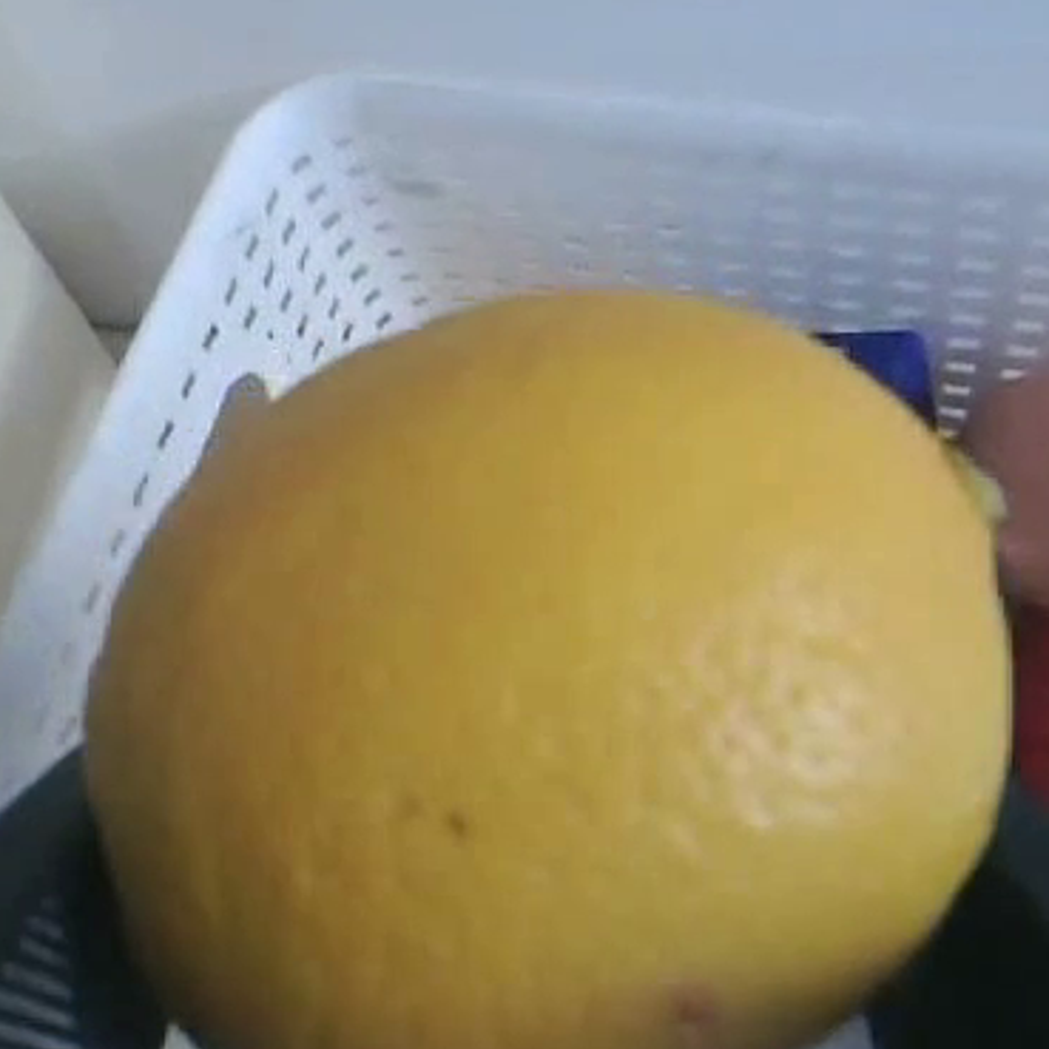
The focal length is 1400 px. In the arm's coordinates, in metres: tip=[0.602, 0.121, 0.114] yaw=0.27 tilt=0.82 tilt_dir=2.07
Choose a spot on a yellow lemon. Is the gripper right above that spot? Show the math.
Yellow lemon: at (550, 714)
Spot straight below the gripper: (531, 821)
Offset right in the picture: about 0.011 m
Offset up in the picture: about -0.002 m
Picture right, in the arm's axes = (cos(yaw), sin(yaw)) = (cos(0.27), sin(0.27)) = (0.964, 0.267)
Picture up, in the arm's axes = (-sin(yaw), cos(yaw)) = (-0.267, 0.964)
Move = offset right * picture right + offset up * picture up = 0.011 * (0.964, 0.267) + (-0.002) * (-0.267, 0.964) = (0.011, 0.001) m
Goal = tip + move = (0.602, 0.121) + (0.011, 0.001) = (0.613, 0.122) m
Distance to move = sqrt(0.011^2 + 0.001^2) = 0.011 m
Lined up (within 0.02 m)? 0.011 < 0.02, so yes
